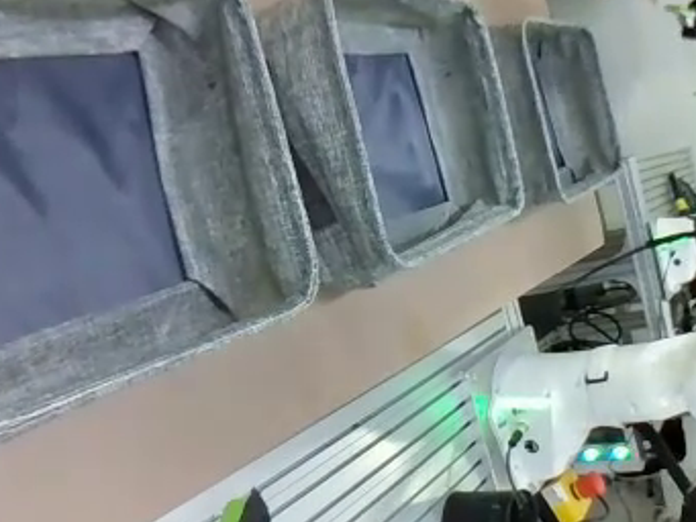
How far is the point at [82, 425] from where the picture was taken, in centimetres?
That's 39.6 cm.
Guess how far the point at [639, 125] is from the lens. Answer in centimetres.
The depth is 354.6 cm.
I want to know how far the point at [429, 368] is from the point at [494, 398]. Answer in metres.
The distance is about 0.130 m.
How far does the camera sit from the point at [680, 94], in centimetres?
Estimated at 337.1 cm.
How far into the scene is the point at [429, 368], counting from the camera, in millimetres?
956 mm, roughly.
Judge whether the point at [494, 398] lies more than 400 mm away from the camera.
yes
